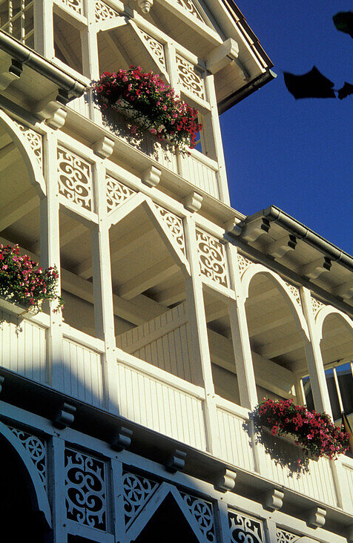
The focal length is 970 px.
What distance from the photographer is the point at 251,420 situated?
41.3ft

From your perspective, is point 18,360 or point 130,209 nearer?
point 18,360

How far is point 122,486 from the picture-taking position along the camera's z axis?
10.4 m

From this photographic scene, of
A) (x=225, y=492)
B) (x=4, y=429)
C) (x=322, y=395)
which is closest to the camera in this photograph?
(x=4, y=429)

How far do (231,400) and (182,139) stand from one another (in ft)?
16.6

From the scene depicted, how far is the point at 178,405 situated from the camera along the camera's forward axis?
1164cm

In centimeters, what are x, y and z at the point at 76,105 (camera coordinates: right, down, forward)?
(-132, -219, 1275)

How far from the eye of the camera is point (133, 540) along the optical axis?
1025 cm

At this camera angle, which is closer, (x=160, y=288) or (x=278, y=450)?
(x=278, y=450)

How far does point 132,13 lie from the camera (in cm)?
1485

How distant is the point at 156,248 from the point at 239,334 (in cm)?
243

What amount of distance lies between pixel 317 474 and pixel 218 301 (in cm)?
419

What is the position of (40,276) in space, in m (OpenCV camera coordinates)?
(-1.43, 0.05, 10.14)

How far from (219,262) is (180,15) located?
4.60m

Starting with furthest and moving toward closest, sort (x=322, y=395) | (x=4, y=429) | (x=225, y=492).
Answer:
(x=322, y=395) → (x=225, y=492) → (x=4, y=429)

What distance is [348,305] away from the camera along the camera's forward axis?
16050 millimetres

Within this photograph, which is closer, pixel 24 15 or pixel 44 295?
pixel 44 295

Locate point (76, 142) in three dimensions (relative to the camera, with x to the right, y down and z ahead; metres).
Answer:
(-1.28, -1.66, 12.37)

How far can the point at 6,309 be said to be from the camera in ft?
32.8

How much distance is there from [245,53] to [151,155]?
4.36 metres

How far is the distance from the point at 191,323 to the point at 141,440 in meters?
2.35

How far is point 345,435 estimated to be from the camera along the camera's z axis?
1348cm

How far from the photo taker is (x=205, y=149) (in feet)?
50.2
